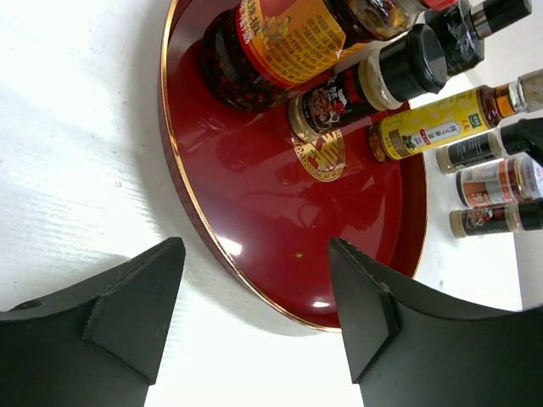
1. How far away from the viewer does the red tray at (254, 197) sit (inches)?
Around 8.8 in.
2. What distance is the point at (52, 232) from the camera at (inches)?
Around 5.7 in.
3. Using depth, how far is the point at (204, 199) from the red tray at (254, 197) (inches)?
Around 1.5 in.
